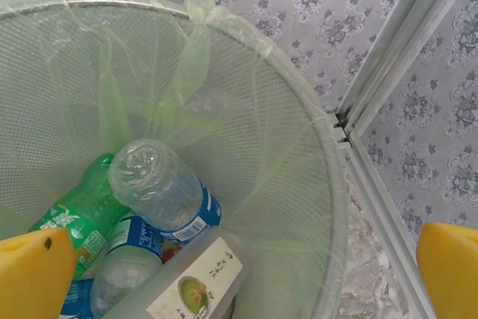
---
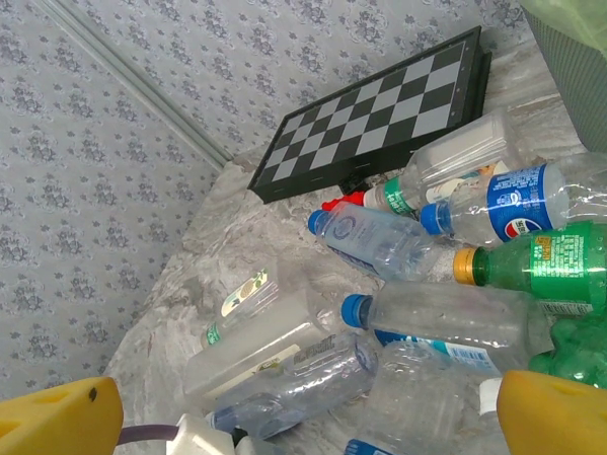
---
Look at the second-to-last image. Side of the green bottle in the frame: left.
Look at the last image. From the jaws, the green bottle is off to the right as seen in the photo.
